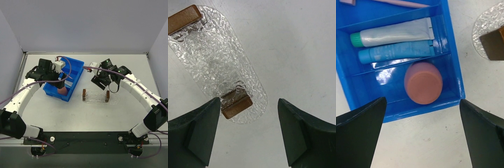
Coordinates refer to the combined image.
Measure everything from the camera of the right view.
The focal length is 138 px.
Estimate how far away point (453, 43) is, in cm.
22.3
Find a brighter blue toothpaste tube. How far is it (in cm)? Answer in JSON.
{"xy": [395, 53], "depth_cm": 27.2}
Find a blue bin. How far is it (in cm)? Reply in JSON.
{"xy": [336, 52], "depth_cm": 21.5}
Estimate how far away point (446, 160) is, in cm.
35.9
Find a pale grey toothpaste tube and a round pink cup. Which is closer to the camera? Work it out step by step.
Pale grey toothpaste tube: pixel (395, 32), depth ≈ 26.6 cm
Round pink cup: pixel (423, 83), depth ≈ 20.6 cm
Compare the depths: 20.6 < 26.6
Closer: round pink cup
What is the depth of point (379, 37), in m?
0.263
